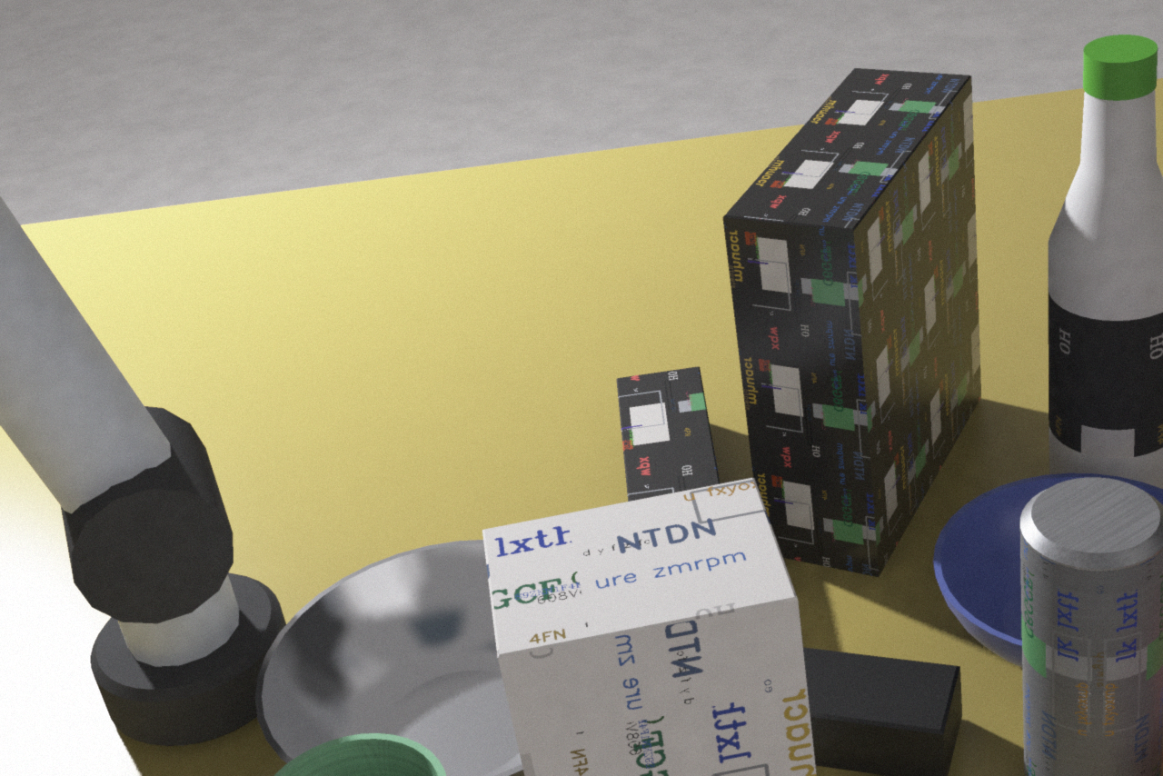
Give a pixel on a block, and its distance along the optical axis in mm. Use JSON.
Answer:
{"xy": [882, 713], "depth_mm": 711}

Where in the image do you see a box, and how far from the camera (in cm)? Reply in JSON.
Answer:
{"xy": [859, 313], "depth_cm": 75.1}

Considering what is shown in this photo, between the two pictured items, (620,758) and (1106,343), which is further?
(1106,343)

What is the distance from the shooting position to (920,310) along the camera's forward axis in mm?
825

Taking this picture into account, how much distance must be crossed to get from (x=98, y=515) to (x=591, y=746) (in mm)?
259

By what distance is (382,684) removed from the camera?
0.81 meters

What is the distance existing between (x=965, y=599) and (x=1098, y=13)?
2739 mm

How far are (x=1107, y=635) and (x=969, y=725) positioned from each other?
12.4 centimetres

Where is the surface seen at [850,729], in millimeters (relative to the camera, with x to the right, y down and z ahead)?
(110, 139, 713)

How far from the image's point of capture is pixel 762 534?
600 millimetres

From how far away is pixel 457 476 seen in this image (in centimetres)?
95.3

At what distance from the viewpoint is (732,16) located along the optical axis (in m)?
3.54

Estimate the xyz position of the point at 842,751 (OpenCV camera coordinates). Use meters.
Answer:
(0.108, 0.150, 0.722)

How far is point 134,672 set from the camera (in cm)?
79.7

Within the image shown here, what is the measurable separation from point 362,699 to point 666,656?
263 mm

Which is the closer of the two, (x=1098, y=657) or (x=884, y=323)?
(x=1098, y=657)

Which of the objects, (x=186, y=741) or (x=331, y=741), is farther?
(x=186, y=741)

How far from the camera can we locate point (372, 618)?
0.82m

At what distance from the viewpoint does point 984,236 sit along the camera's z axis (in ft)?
3.57
